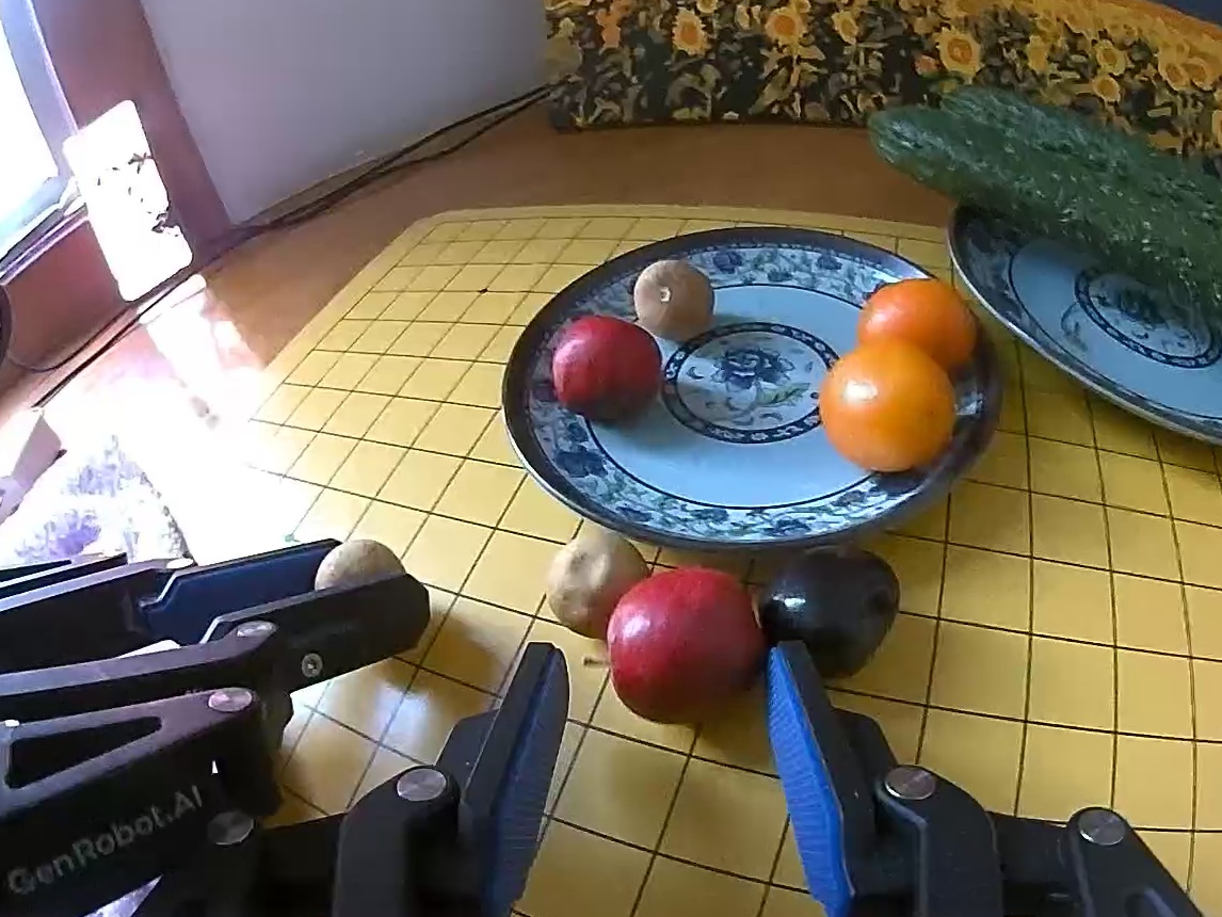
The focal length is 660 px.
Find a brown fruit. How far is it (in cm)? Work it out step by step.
Pixel: (593, 581)
Opposite edges: (560, 624), (621, 535)
Size in the image = sqrt((621 - 560)^2 + (624 - 535)^2) = 108 px
Physical size: about 2.4 cm
Depth = focal length * physical size / size in the image = 660 * 2.4 / 108 = 14.7 cm
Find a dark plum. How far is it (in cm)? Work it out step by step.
Pixel: (833, 608)
Opposite edges: (780, 570), (885, 638)
Size in the image = sqrt((885 - 780)^2 + (638 - 570)^2) = 125 px
Physical size: about 2.5 cm
Depth = focal length * physical size / size in the image = 660 * 2.5 / 125 = 13.2 cm
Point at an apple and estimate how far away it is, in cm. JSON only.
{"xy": [684, 645], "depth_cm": 11.4}
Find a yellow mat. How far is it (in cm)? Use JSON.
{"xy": [1147, 682], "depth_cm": 12.0}
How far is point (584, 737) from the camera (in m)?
0.135
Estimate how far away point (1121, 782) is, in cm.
10.7
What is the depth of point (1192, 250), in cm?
15.6
